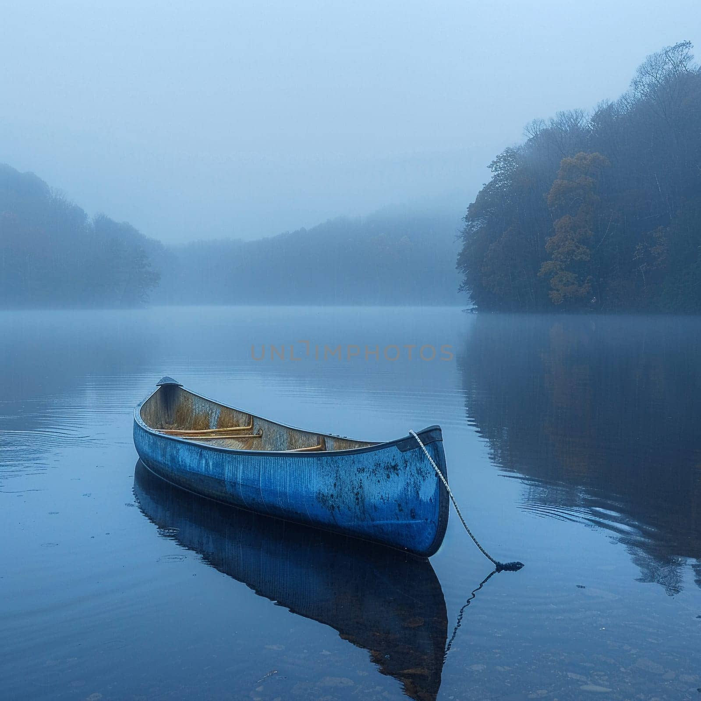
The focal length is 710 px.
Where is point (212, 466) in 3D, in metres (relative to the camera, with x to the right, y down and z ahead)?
(-1.92, 1.61, 9.91)

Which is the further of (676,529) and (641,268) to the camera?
(641,268)

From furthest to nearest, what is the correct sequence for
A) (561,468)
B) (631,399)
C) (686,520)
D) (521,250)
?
(521,250) → (631,399) → (561,468) → (686,520)

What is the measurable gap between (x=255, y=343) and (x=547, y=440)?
29309mm

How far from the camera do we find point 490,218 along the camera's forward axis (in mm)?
72438

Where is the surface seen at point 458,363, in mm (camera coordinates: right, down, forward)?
(4386, 541, 28891)

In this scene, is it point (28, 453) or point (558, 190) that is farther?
point (558, 190)

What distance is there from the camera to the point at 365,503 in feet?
26.5

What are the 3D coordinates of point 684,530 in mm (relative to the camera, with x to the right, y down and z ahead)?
(4076, 2197, 8727)

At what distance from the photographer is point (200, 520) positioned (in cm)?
966

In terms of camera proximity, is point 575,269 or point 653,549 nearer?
point 653,549

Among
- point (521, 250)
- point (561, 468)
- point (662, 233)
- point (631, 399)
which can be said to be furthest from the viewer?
point (521, 250)

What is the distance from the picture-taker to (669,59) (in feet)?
199

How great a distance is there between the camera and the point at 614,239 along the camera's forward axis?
6034cm

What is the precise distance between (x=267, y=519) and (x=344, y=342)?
32.7 metres

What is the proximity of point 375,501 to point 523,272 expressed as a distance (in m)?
63.0

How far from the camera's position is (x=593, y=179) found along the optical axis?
60719 mm

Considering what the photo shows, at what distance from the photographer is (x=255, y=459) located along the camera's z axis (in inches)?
363

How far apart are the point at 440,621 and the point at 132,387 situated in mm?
18082

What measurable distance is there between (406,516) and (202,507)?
12.2 ft

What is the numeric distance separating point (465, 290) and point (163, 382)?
66.5 meters

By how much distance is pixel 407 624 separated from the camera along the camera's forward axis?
21.5 feet

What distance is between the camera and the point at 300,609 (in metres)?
6.88
